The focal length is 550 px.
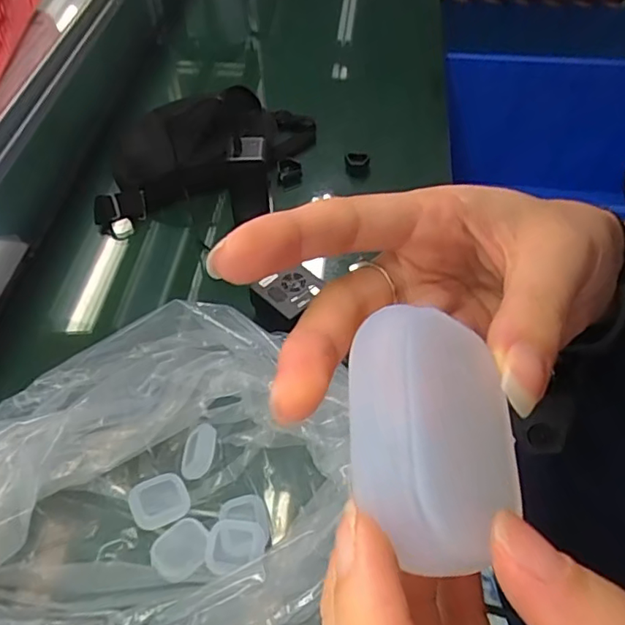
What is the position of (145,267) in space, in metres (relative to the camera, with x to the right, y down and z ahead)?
(-0.318, -0.085, 1.041)

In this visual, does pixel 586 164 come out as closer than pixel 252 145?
No

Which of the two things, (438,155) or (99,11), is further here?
(438,155)

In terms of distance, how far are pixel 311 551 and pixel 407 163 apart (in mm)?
772

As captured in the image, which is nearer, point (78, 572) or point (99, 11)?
point (78, 572)

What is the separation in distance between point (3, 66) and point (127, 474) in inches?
16.31

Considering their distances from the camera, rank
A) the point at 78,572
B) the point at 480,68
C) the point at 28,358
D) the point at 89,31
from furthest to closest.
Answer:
the point at 480,68 → the point at 28,358 → the point at 89,31 → the point at 78,572

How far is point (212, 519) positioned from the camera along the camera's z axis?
0.557 meters

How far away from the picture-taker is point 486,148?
1.275m

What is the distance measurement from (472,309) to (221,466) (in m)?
0.437

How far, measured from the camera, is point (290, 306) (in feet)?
2.191

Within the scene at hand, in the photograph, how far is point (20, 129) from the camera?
494 millimetres

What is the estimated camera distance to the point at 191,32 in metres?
1.326

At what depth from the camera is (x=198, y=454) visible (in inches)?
23.04

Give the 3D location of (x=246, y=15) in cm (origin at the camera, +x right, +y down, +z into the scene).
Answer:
(-16.9, -76.4, 141.0)

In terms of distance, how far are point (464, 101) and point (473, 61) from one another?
80 millimetres

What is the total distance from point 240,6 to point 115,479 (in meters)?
1.229

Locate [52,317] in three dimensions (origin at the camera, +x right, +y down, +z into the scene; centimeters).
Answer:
(-51.4, 1.0, 108.3)

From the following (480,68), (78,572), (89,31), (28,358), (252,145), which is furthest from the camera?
(480,68)

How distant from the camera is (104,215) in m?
0.804

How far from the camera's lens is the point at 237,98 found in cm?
92.0

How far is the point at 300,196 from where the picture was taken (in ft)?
2.898

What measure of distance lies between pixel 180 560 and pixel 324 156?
65.2cm
